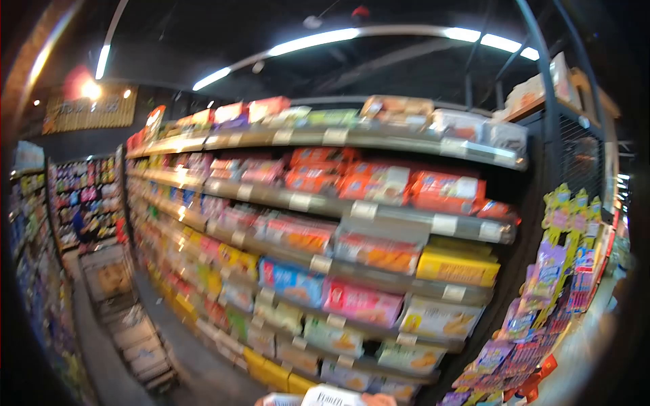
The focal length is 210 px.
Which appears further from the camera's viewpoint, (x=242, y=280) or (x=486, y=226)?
(x=242, y=280)

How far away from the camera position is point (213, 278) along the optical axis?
1.007 meters

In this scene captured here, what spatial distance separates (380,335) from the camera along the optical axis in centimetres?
65.8

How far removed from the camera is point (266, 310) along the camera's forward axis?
0.881 m

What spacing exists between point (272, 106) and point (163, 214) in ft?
4.129

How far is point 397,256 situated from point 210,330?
1.559 m

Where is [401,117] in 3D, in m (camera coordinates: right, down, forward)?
(0.206, -0.245, 0.512)

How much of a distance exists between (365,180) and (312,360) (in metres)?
0.926

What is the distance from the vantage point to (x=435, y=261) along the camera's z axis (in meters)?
0.530

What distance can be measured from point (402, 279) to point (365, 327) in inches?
9.78

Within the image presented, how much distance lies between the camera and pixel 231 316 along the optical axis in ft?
3.432

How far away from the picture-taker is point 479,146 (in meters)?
0.407

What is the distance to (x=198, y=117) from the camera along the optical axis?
1.966 metres

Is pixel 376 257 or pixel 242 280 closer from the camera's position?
pixel 376 257

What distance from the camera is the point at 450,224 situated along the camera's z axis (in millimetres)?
476

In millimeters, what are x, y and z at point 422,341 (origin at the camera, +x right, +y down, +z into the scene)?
(346, 489, 578)

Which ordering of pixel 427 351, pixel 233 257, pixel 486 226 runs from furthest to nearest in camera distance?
pixel 233 257 > pixel 427 351 > pixel 486 226

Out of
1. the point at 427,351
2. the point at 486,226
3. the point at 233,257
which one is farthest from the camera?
the point at 233,257

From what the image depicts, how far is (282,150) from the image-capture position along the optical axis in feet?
2.921

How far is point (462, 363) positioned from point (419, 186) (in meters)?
0.685

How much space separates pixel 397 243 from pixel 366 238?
9.8cm

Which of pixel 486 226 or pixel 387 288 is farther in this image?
pixel 387 288

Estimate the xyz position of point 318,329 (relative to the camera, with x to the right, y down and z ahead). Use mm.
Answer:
(-33, 493, 730)
